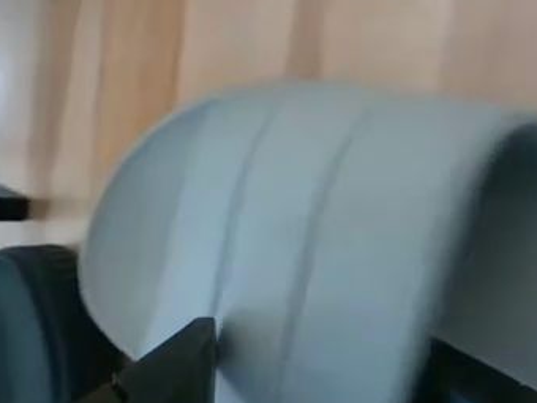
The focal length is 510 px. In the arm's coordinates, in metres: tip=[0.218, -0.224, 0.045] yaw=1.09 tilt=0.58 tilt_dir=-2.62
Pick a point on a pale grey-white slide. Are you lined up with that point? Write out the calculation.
Pale grey-white slide: pixel (375, 280)
Spot straight below the gripper: (299, 340)
Offset right in the image: about 0.020 m
Offset up in the image: about 0.015 m
Image right, in the arm's axes = (cos(yaw), sin(yaw)) = (cos(1.09), sin(1.09)) = (0.462, 0.887)
Image up, in the arm's axes = (-sin(yaw), cos(yaw)) = (-0.887, 0.462)
Move = offset right * image right + offset up * image up = 0.020 * (0.462, 0.887) + 0.015 * (-0.887, 0.462) = (-0.004, 0.025) m
Goal = tip + move = (0.218, -0.224) + (-0.004, 0.025) = (0.214, -0.199) m
Distance to move = sqrt((-0.004)^2 + 0.025^2) = 0.025 m
Lined up (within 0.02 m)? 0.025 >= 0.02, so no
